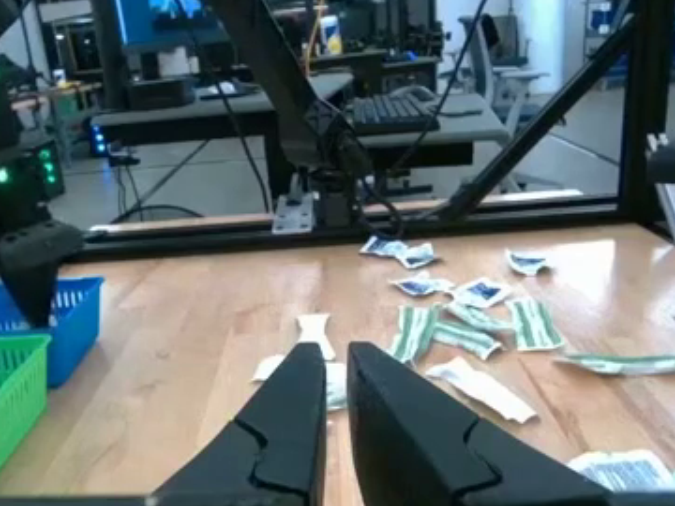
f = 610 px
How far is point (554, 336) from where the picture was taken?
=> I'd estimate 19.8 inches.
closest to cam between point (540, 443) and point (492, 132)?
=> Point (540, 443) is the nearer one.
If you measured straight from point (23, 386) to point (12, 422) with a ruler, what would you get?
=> approx 0.9 inches
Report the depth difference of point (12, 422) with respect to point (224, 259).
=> Roughly -14.4 inches.
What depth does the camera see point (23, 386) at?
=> It's 15.2 inches away.
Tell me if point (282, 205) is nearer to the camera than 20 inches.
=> no
